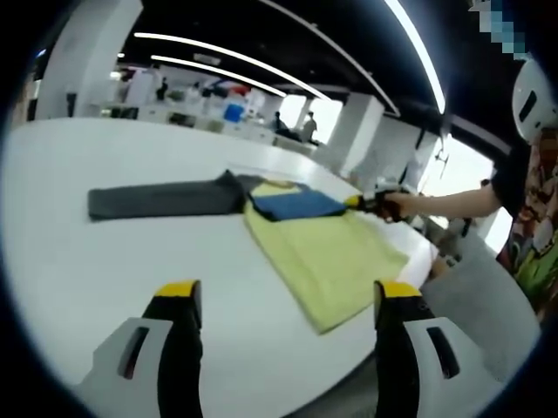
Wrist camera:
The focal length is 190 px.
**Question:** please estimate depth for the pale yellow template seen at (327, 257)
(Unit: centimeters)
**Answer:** about 29.7 cm

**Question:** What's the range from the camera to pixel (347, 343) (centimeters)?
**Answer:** about 15.4 cm

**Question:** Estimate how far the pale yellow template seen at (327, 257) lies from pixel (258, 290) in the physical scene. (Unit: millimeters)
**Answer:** about 146 mm

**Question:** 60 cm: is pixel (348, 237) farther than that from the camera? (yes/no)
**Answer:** no

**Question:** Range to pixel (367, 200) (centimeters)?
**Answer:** about 49.6 cm

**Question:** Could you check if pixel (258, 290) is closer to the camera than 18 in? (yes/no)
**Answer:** yes

